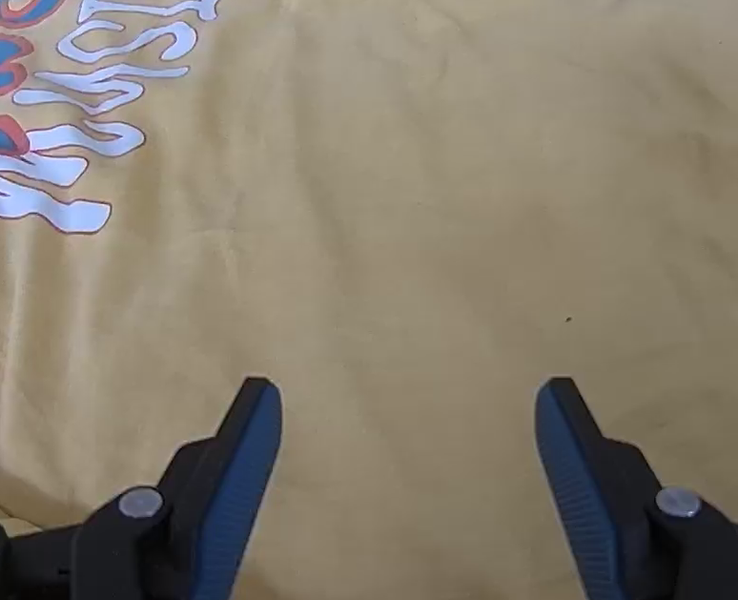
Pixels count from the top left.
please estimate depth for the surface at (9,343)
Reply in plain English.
I'd estimate 22.4 centimetres.

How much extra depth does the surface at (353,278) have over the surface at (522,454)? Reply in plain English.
4.2 centimetres, approximately.

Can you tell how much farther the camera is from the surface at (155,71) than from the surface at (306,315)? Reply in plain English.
Depth difference is 9.1 centimetres.

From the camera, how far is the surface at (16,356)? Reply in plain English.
Looks like 22.1 centimetres.

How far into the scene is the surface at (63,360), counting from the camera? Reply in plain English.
It's about 22.1 centimetres away.

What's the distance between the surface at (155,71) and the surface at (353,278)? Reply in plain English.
About 19.7 centimetres apart.

